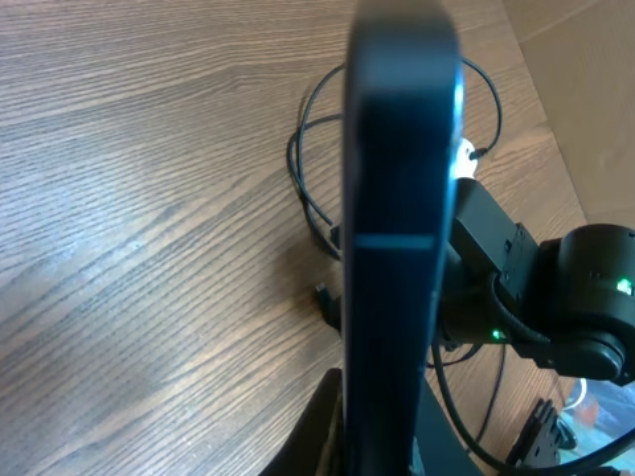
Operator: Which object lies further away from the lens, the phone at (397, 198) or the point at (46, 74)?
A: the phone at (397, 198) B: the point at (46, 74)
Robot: B
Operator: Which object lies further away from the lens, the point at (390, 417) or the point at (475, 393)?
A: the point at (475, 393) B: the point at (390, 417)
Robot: A
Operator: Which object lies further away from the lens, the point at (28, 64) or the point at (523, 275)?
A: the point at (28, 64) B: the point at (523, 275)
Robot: A
